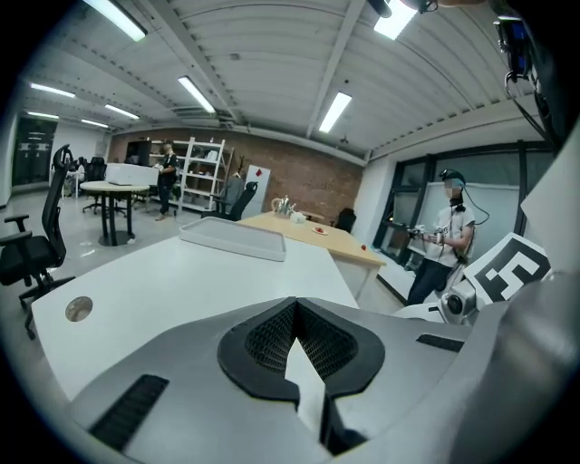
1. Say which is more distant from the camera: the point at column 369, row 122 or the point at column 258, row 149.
The point at column 258, row 149.
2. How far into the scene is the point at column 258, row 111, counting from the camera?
~2.59 metres.
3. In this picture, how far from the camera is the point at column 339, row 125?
~2.49 metres.
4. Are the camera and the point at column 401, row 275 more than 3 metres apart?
No.
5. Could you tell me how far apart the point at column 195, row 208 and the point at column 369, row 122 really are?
~4.53 metres.
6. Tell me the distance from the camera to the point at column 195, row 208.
~3.23 metres.
